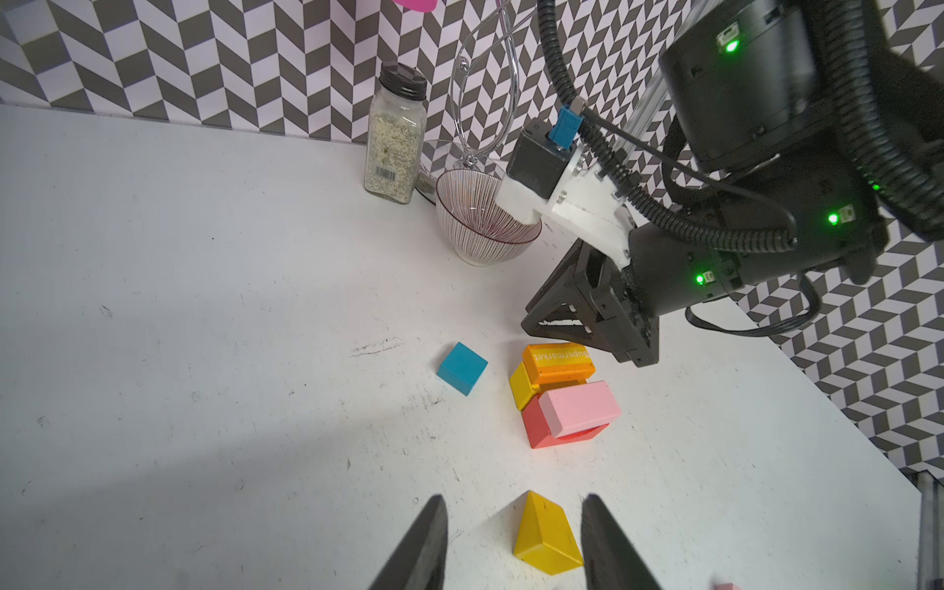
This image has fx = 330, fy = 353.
The 3D distance between the spice jar @ [396, 138] and the yellow wedge @ [546, 534] comes to fourteen inches.
The distance from the camera to the yellow wedge is eight inches.
From the image, the width of the spice jar is estimated at two inches.
Between the spice jar and the yellow block @ [520, 385], the one that comes first in depth is the yellow block.
